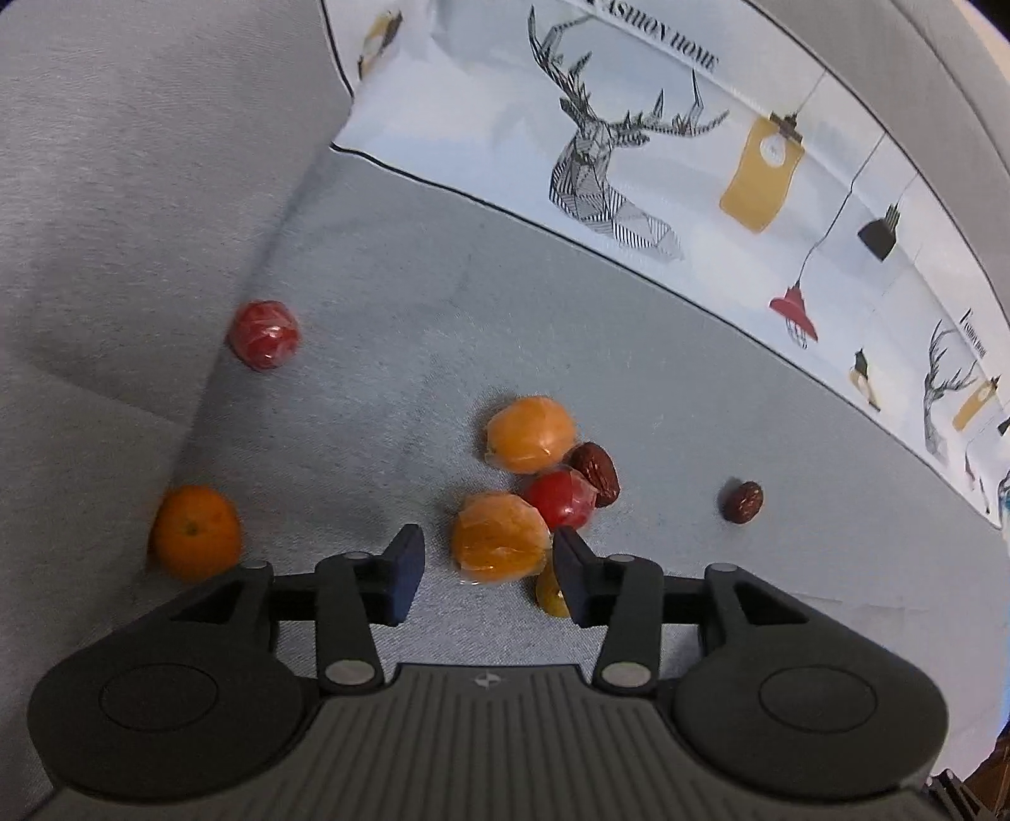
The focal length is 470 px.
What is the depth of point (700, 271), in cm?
36.0
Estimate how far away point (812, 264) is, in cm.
39.1
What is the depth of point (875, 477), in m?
0.367
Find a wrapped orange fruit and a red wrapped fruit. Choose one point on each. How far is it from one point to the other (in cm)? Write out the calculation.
Wrapped orange fruit: at (500, 537), depth ≈ 18.5 cm
Red wrapped fruit: at (264, 333), depth ≈ 18.7 cm
Difference in the image plane ≈ 13.4 cm
Depth difference = 18.7 − 18.5 = 0.2 cm
Distance = √(difference in the image plane² + depth difference²) = √(13.4² + 0.2²) = 13.4 cm
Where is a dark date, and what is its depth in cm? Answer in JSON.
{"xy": [595, 465], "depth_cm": 23.3}
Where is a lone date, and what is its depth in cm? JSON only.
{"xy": [742, 503], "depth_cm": 27.0}
